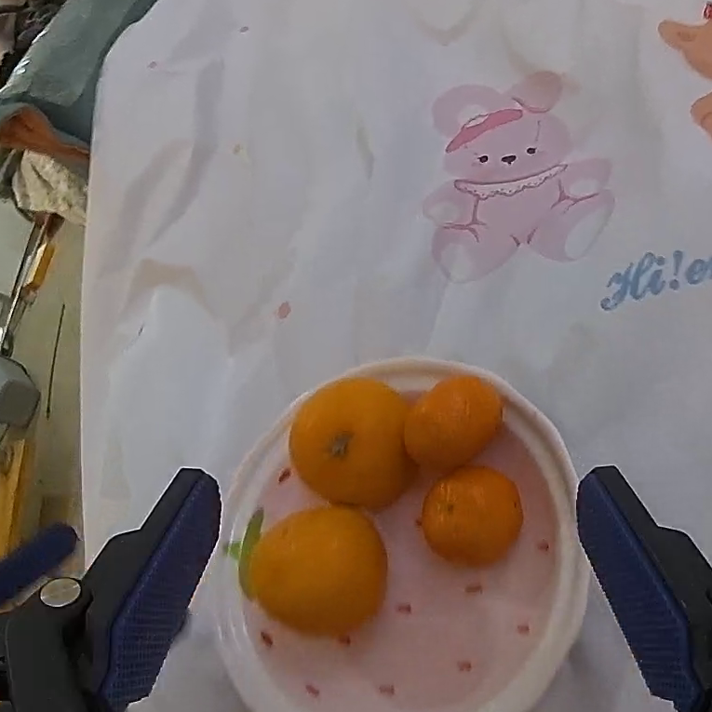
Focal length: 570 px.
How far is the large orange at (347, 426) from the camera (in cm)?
26.0
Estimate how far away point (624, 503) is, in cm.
9.5
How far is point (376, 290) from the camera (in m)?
0.327
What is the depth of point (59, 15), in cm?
46.8
